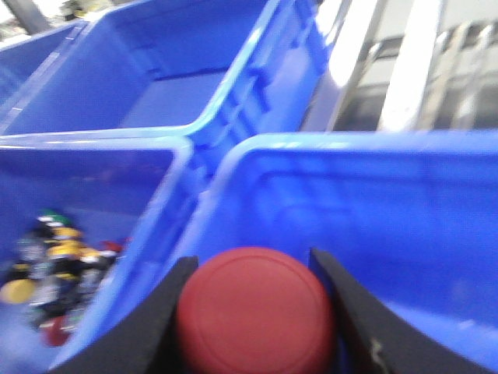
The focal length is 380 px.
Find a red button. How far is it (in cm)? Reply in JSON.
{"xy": [254, 315], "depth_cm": 8.3}
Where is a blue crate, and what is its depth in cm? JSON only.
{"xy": [134, 188], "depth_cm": 47.4}
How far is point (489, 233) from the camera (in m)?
0.28
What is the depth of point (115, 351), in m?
0.07
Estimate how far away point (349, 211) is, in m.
0.32
